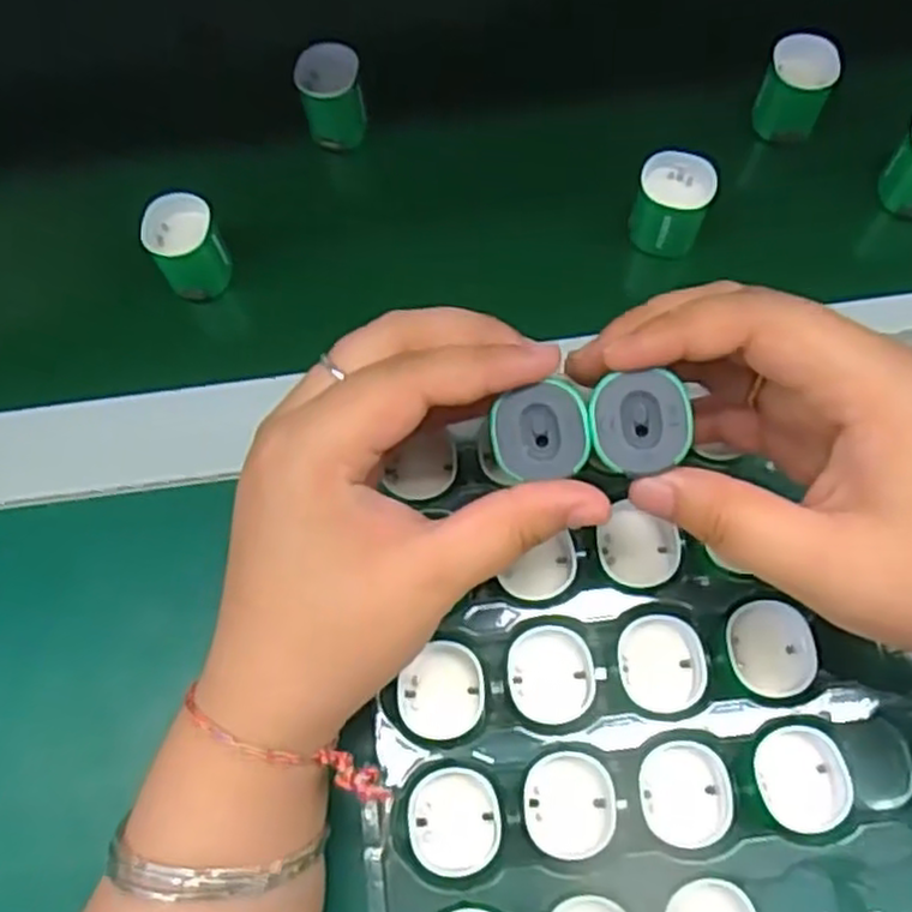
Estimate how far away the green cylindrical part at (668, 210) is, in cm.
37.0
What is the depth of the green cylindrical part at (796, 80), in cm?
38.4
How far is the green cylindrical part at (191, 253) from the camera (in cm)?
36.7
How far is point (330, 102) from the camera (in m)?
0.376
